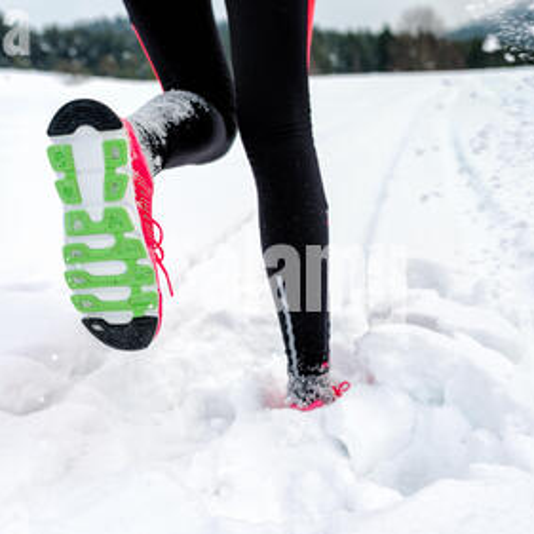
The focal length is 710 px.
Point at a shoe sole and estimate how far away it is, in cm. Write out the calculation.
Position in the image: (103, 227)
Endpoints: (78, 99), (128, 348)
Size in pixels = sqrt((128 - 78)**2 + (348 - 99)**2) = 254 px
Real size ~ 26.0 cm
Depth = focal length * real size / size in pixels = 710 * 26.0 / 254 = 72.7 cm
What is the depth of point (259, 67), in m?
0.691
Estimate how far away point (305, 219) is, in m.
0.729
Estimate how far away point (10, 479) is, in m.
0.648
